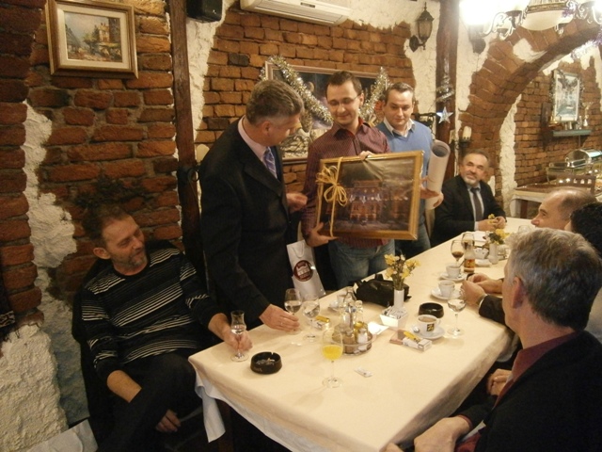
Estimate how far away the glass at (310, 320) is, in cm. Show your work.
Endpoints: (310, 299), (310, 341)
Physical size ~ 15.6 cm
Size in pixels = 341 - 299 = 42 px
Focal length ~ 450 px
Distance = focal length * physical size / size in pixels = 450 * 15.6 / 42 = 167.1 cm
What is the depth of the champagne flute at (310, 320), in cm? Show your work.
Endpoints: (310, 299), (310, 341)
Physical size ~ 15.6 cm
Size in pixels = 341 - 299 = 42 px
Distance = focal length * physical size / size in pixels = 450 * 15.6 / 42 = 167.1 cm
